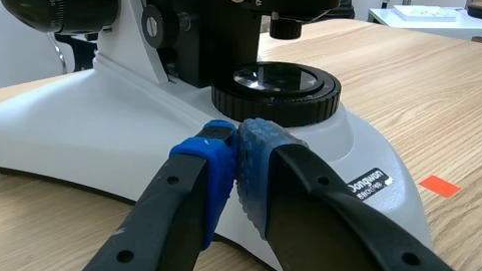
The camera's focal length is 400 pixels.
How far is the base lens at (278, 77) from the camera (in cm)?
19.8
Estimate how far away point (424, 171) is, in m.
0.280
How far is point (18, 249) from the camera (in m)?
0.216
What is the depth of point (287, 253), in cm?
10.3
